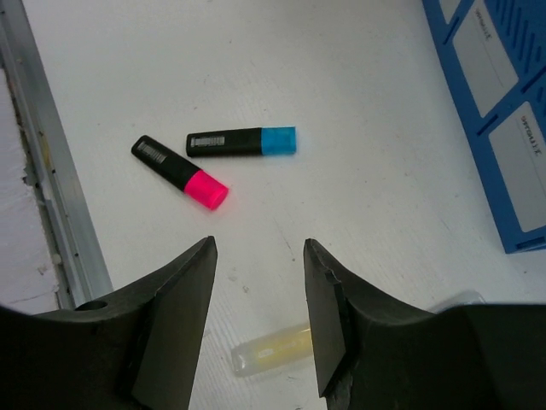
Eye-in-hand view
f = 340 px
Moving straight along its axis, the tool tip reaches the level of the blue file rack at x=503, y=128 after 13.7 cm.
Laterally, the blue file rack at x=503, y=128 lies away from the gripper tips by 18.9 cm right.
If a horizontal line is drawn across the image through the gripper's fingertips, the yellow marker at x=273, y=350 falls below it.
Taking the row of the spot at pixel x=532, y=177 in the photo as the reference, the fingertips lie below it.
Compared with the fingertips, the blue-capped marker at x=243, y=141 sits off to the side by 2.2 cm left.
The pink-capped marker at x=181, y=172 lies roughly 18.1 cm from the fingertips.
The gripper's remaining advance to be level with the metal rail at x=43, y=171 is 16.4 cm.
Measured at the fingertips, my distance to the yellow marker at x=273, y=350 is 14.7 cm.
